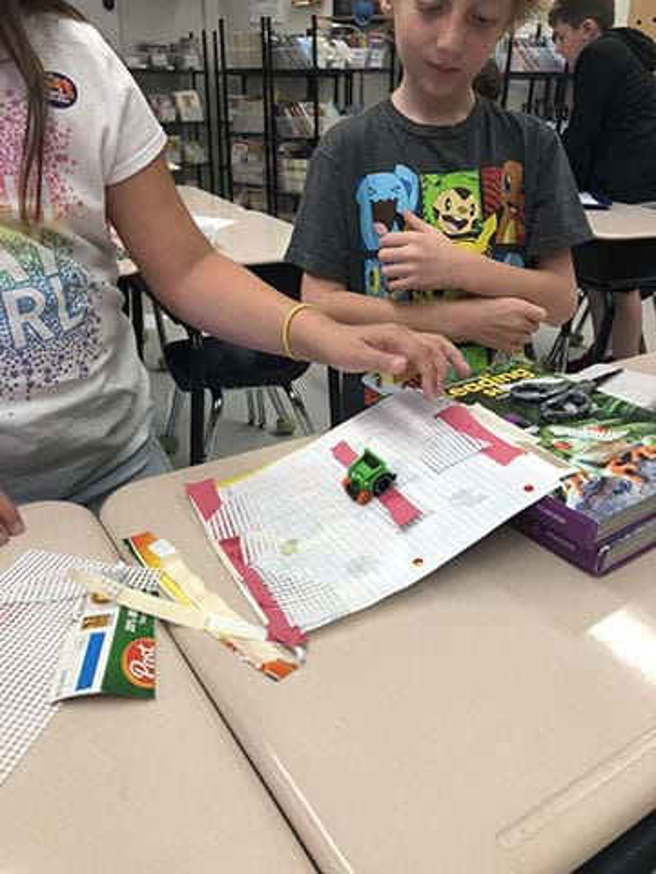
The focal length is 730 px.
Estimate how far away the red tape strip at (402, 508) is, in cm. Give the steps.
Edge pixels: (387, 490), (414, 524)
True size: about 4.1 cm
Size in the image = sqrt((414 - 387)^2 + (524 - 490)^2) = 43 px
Depth = focal length * true size / size in the image = 730 * 4.1 / 43 = 69.6 cm
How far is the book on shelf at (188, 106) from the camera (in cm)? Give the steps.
Edge pixels: (184, 90), (193, 122)
True size: about 19.6 cm
Size in the image = sqrt((193 - 184)^2 + (122 - 90)^2) = 33 px
Depth = focal length * true size / size in the image = 730 * 19.6 / 33 = 433.6 cm
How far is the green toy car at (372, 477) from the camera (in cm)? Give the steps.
Edge pixels: (349, 497), (385, 462)
True size: about 4.9 cm
Size in the image = sqrt((385 - 349)^2 + (497 - 462)^2) = 50 px
Depth = focal length * true size / size in the image = 730 * 4.9 / 50 = 71.5 cm
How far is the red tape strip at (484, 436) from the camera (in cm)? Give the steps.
Edge pixels: (444, 409), (514, 460)
True size: about 8.8 cm
Size in the image = sqrt((514 - 444)^2 + (460 - 409)^2) = 87 px
Depth = focal length * true size / size in the image = 730 * 8.8 / 87 = 73.8 cm
